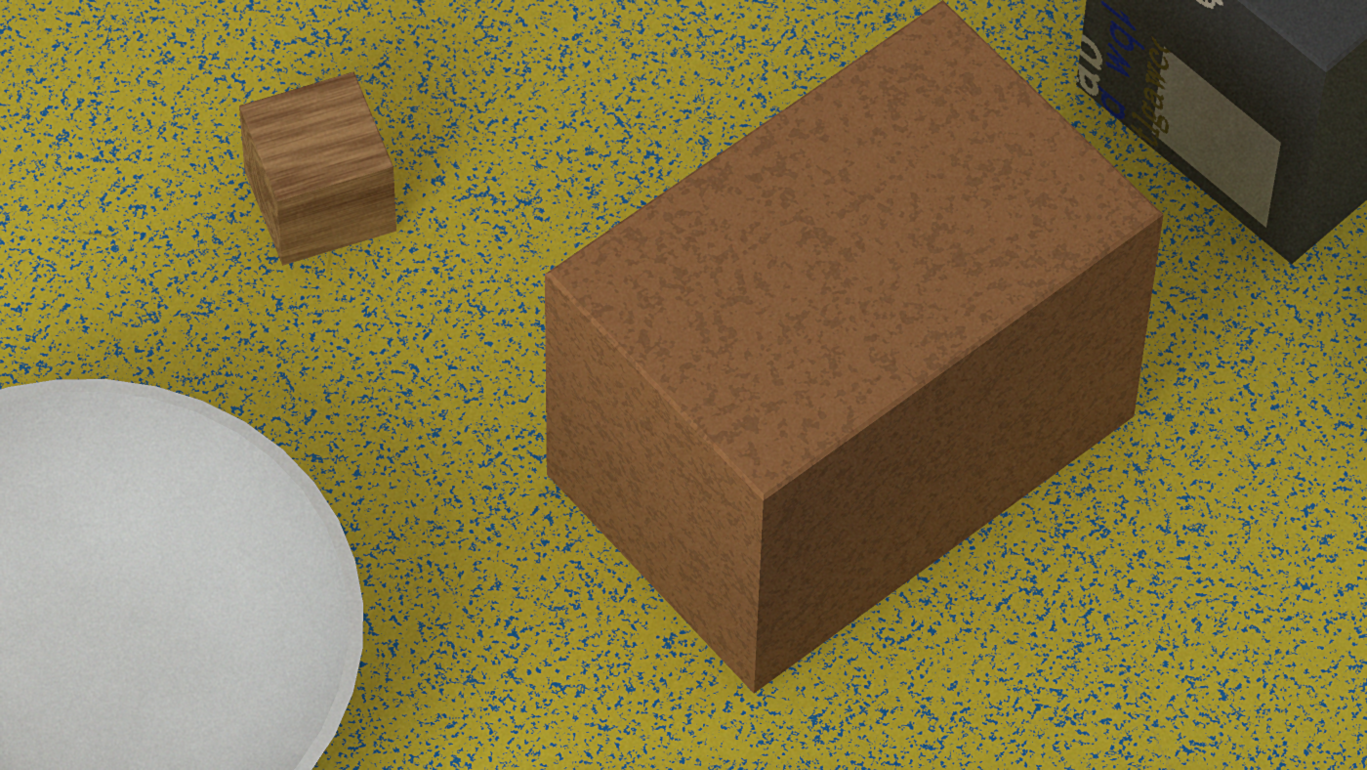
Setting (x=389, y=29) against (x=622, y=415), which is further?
(x=389, y=29)

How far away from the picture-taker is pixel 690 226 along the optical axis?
4.151 ft

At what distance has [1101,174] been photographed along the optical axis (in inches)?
50.13

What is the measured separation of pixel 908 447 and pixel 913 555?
4.9cm

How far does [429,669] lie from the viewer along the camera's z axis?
4.277 feet

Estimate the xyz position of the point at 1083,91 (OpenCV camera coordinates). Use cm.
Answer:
(8.9, -6.5, 138.2)

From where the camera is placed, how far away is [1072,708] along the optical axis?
4.268ft

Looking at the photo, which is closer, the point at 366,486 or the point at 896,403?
the point at 896,403

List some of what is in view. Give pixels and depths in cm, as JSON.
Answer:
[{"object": "box", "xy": [848, 343], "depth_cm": 125.1}]

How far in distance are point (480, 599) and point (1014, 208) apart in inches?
5.65

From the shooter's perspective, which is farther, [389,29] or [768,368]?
[389,29]

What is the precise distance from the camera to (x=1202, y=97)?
1.341 meters

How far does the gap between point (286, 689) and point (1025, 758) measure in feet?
0.504

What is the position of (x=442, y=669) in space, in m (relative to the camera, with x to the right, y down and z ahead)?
(-0.050, 0.059, 1.304)

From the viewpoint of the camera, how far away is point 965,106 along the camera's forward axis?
4.204ft

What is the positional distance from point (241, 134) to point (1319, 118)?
0.767 ft

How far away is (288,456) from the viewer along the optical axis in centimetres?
129.1

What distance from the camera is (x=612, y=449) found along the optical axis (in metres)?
1.286
